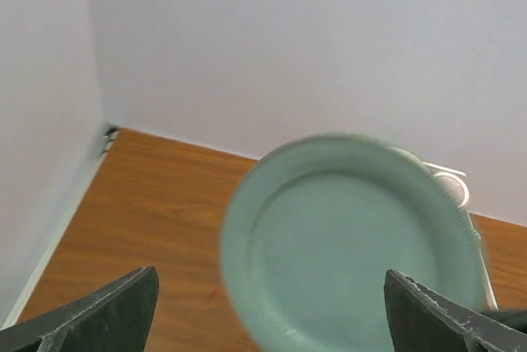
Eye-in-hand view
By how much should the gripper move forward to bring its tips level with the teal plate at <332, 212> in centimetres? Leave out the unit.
12.7
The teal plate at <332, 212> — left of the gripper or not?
no
